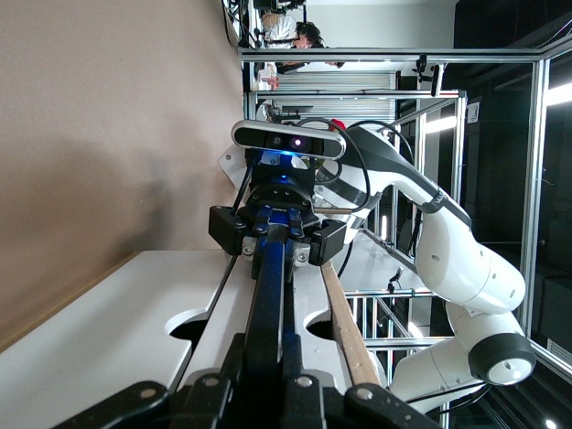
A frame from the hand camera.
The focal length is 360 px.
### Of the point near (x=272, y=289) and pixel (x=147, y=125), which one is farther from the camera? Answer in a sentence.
Ranking pixel (x=147, y=125) and the point near (x=272, y=289) by depth, the farther comes out as pixel (x=147, y=125).

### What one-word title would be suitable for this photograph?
Robotics

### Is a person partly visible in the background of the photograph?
Yes, a person with dark hair is partly visible in the background.

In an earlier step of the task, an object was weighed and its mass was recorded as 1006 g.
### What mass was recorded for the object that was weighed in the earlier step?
The recorded mass was 1006 g.

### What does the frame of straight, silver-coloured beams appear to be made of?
The frame appears to be made of metal, possibly aluminium.

